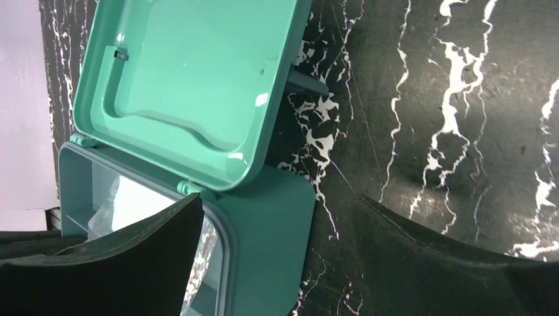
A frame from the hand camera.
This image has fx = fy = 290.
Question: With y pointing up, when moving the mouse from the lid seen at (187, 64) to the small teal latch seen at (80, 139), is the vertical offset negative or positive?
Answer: negative

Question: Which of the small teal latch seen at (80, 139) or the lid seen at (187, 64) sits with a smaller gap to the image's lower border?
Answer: the small teal latch

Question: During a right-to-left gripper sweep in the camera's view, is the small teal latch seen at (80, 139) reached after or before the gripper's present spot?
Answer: after

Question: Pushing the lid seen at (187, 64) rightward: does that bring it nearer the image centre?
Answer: yes

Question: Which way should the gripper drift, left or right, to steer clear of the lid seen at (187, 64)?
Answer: right

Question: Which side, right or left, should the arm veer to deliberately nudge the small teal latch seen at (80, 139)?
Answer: left

